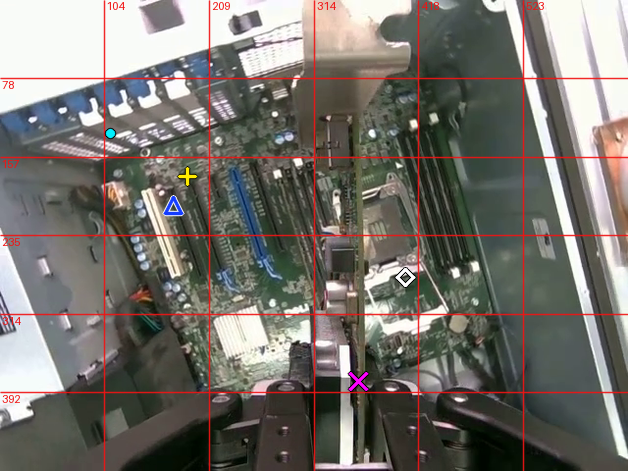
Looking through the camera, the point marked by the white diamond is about 15 in away.
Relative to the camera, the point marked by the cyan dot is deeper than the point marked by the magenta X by 7 in.
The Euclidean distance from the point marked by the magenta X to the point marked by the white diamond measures 11 in.
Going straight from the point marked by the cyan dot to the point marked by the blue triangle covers 3 in.
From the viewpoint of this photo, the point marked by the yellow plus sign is 14 in away.
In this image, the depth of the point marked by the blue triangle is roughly 14 in.
